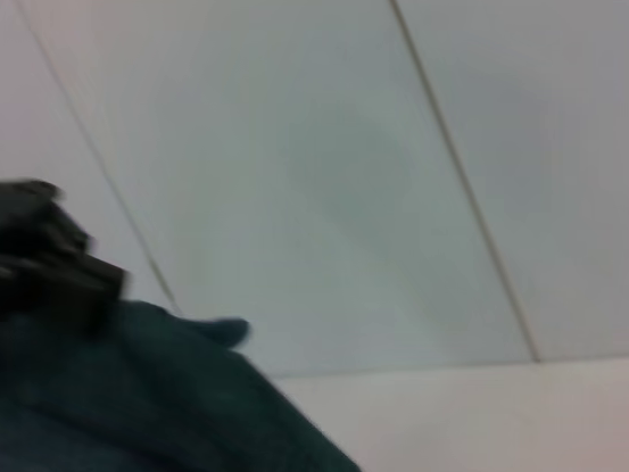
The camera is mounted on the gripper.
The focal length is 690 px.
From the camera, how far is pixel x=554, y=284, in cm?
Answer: 42.1 cm.
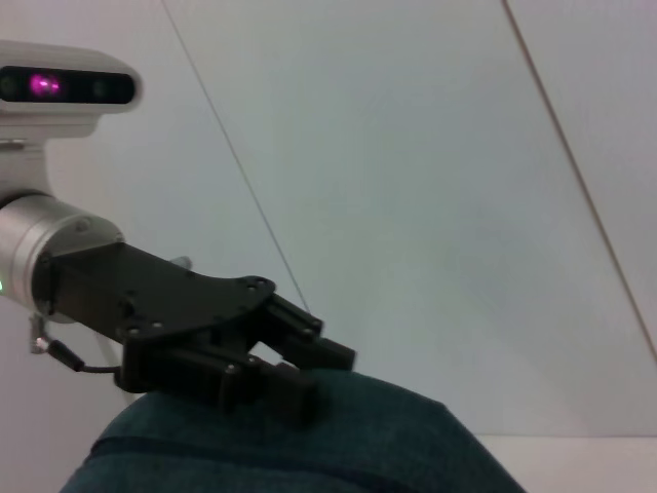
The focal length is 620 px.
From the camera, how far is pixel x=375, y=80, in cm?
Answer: 49.8 cm.
